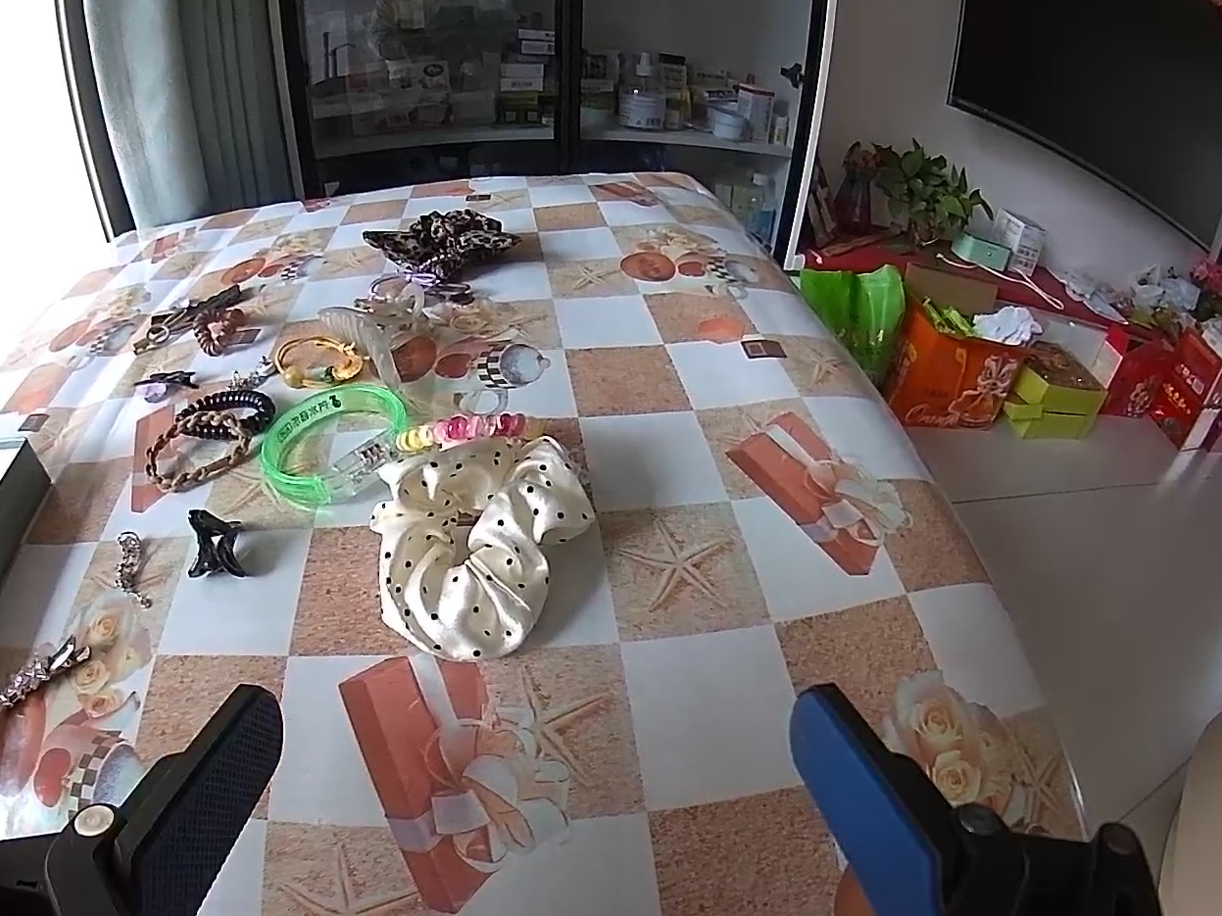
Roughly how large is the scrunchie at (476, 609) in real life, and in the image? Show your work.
Actual size ≈ 8.1 cm
Opposite edges: (472, 441), (499, 656)
Apparent size = √((499 - 472)² + (656 - 441)²) = 217 px
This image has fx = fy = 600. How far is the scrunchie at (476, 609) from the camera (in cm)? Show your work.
Depth = focal length · actual size / apparent size = 600 · 8.1 / 217 = 22.4 cm
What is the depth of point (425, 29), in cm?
75.6
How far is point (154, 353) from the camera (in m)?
0.380
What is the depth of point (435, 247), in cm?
41.7
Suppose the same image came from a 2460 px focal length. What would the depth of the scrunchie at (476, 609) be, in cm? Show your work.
Depth = focal length · actual size / apparent size = 2460 · 8.1 / 217 = 91.8 cm
